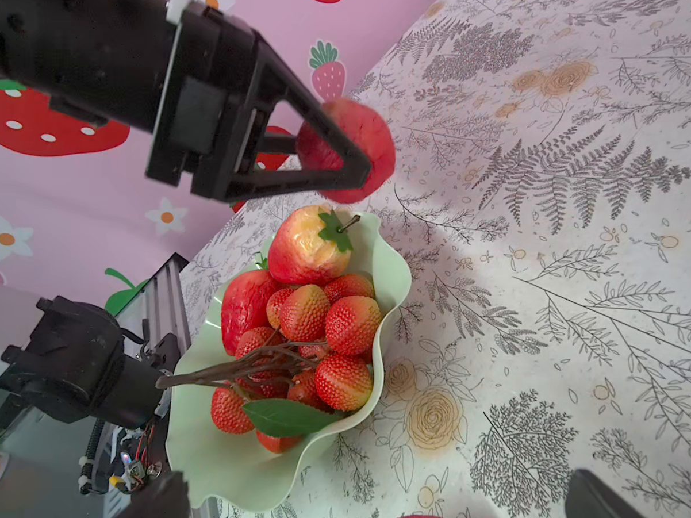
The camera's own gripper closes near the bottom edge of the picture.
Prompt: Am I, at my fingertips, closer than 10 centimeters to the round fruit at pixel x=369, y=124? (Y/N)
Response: N

